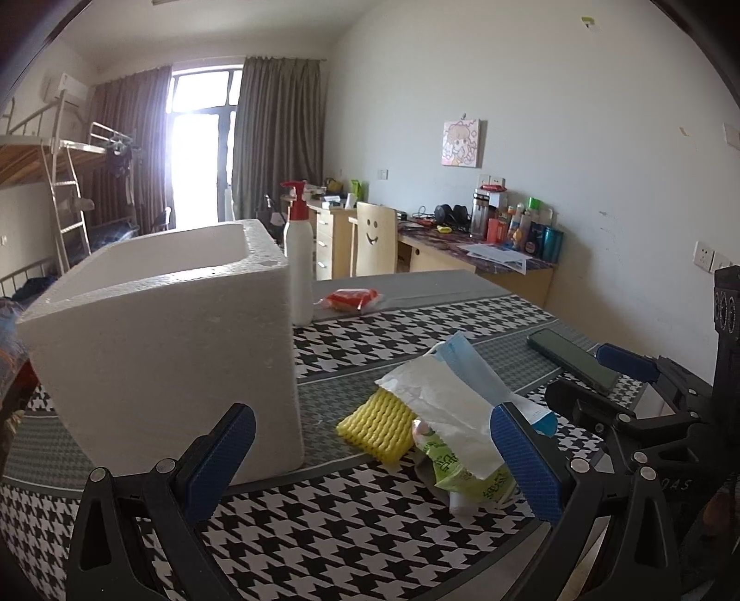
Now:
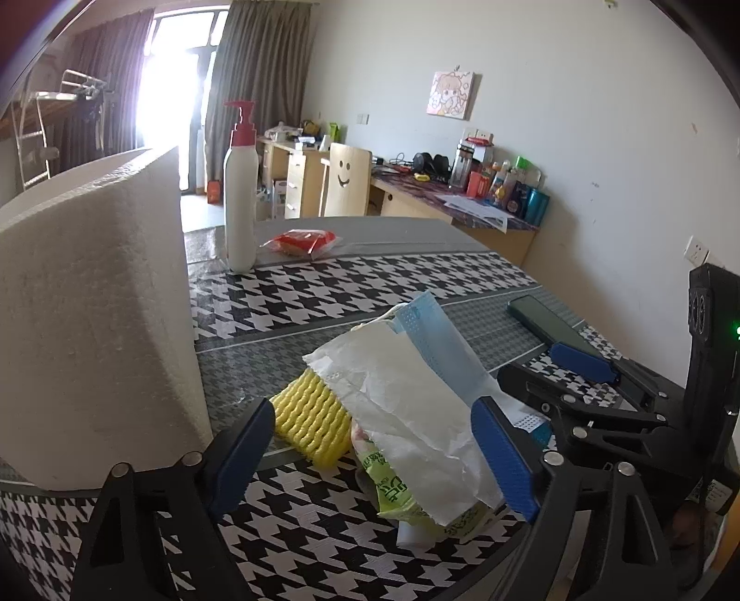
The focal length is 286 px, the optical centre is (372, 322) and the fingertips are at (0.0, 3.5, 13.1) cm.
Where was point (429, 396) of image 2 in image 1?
[465, 399]
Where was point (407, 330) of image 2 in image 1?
[446, 360]
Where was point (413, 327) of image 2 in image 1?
[450, 358]
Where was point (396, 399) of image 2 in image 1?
[444, 401]
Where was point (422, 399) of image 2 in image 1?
[461, 401]
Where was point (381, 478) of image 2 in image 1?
[437, 456]
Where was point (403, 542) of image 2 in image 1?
[453, 508]
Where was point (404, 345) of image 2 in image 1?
[446, 369]
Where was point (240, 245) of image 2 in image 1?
[301, 304]
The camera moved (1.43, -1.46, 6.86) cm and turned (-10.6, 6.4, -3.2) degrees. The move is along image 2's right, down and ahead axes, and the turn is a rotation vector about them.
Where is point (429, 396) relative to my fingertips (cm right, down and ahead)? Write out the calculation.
Match in image 1: (465, 399)
Lens distortion: too large to triangulate
Depth ≈ 13.2 cm
Right of the camera = (x − centre x) × depth ÷ focal length = (429 − 372) × 13.2 ÷ 286 = 2.6 cm
Down from the camera = (y − centre y) × depth ÷ focal length = (396 − 322) × 13.2 ÷ 286 = 3.4 cm
Offset = (right, down, depth) − fingertips = (2.6, 3.4, 13.2) − (0.0, 3.5, 13.1) = (2.6, -0.1, 0.1) cm
Between the fingers? maybe
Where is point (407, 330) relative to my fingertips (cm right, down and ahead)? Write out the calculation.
Match in image 1: (446, 360)
Lens distortion: too large to triangulate
Depth ≈ 18.3 cm
Right of the camera = (x − centre x) × depth ÷ focal length = (407 − 372) × 18.3 ÷ 286 = 2.2 cm
Down from the camera = (y − centre y) × depth ÷ focal length = (330 − 322) × 18.3 ÷ 286 = 0.5 cm
Offset = (right, down, depth) − fingertips = (2.2, 0.5, 18.3) − (0.0, 3.5, 13.1) = (2.2, -3.0, 5.2) cm
Between the fingers? no
